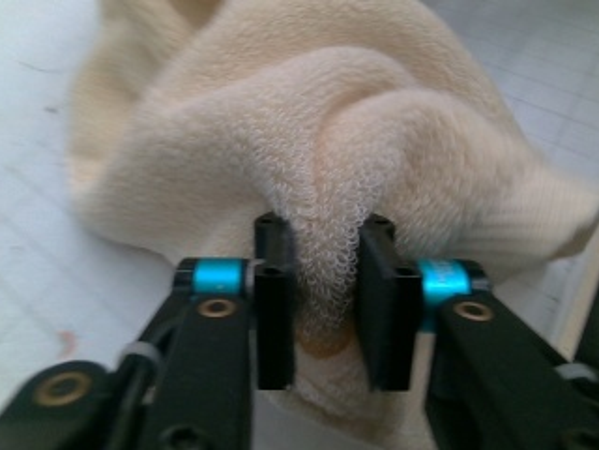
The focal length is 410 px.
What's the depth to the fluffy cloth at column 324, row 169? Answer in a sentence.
It's roughly 3.9 inches from the lens.
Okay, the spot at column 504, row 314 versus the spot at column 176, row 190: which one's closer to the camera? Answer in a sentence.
It's the spot at column 504, row 314.
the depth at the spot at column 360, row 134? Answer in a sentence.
I'd say 3.9 inches.
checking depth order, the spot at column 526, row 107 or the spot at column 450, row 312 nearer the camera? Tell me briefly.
The spot at column 450, row 312, I think.
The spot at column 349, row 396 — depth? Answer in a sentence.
That's 3.9 inches.
